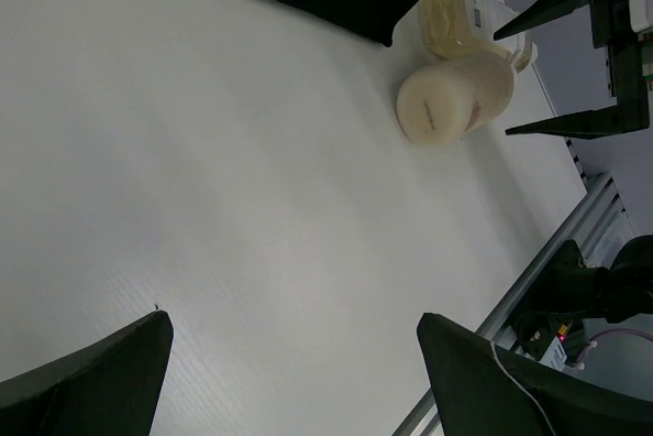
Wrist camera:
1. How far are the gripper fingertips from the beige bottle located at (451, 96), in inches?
13 in
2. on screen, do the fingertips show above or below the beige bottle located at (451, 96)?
below
